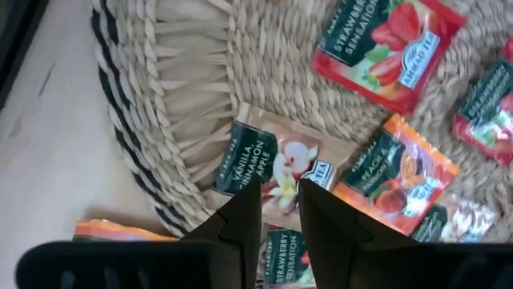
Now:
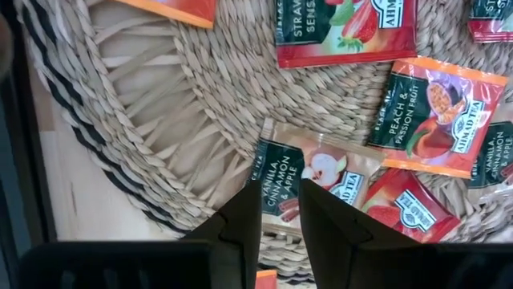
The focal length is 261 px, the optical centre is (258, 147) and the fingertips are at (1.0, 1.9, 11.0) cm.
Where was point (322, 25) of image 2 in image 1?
[359, 53]
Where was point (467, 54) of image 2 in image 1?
[442, 139]
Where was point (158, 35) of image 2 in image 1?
out of view
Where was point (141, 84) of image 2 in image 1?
[185, 9]
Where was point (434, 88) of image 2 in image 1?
[408, 155]
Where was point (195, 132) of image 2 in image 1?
[208, 81]
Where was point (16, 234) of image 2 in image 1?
out of view
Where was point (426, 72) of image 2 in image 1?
[407, 140]
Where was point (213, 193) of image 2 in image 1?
[191, 147]
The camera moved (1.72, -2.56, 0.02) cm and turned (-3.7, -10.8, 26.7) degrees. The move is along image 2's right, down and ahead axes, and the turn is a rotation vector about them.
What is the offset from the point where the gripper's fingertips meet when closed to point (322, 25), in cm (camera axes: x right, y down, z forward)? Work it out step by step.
Match in image 1: (359, 53)
Lens distortion: small
With the camera's turn undone = (359, 53) rotated by (3.7, 10.8, -26.7) degrees = (357, -26)
Parallax in y = -26 − 25 = -51 px
Pixels from centre = -26 − 147 = -173 px
Depth = (focal length × move down − pixels from centre × move ahead) / parallax = (261 × (-2.56) − (-173) × 0.02) / (-51) = (-668.16 − (-3.46)) / (-51) = -664.7 / (-51) = 13.0 cm
Right of the camera = (x − centre x) × depth / focal length = (322 − 258) × 13.0 / 261 = 3.2 cm
Down from the camera = (y − centre y) × depth / focal length = (25 − 147) × 13.0 / 261 = -6.1 cm
From the fingertips = (right, down, depth) − fingertips = (3.2, -6.1, 13.0) − (1.0, 1.9, 11.0) = (2.2, -8.0, 2.0) cm
Is that point where the fingertips would close? no
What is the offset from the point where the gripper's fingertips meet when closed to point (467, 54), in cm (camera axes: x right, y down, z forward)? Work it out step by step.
Match in image 1: (442, 139)
Lens distortion: small
With the camera's turn undone = (442, 139) rotated by (3.7, 10.8, -26.7) degrees = (497, 10)
Parallax in y = 10 − 54 = -44 px
Pixels from centre = 10 − 147 = -137 px
Depth = (focal length × move down − pixels from centre × move ahead) / parallax = (261 × (-2.56) − (-137) × 0.02) / (-44) = (-668.16 − (-2.74)) / (-44) = -665.42 / (-44) = 15.1 cm
Right of the camera ≈ 12.3 cm
Down from the camera ≈ -5.5 cm
From the fingertips = (right, down, depth) − fingertips = (12.3, -5.5, 15.1) − (1.0, 1.9, 11.0) = (11.3, -7.4, 4.1) cm
Is that point where the fingertips would close? no
